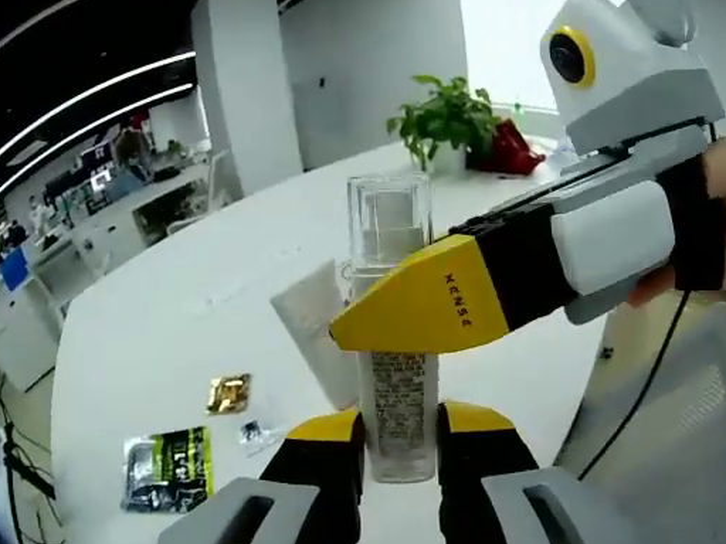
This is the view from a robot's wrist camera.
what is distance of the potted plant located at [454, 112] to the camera 31.7 in.
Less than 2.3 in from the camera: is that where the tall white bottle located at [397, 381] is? No.
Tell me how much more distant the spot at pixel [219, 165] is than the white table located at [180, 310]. 44.2 in.
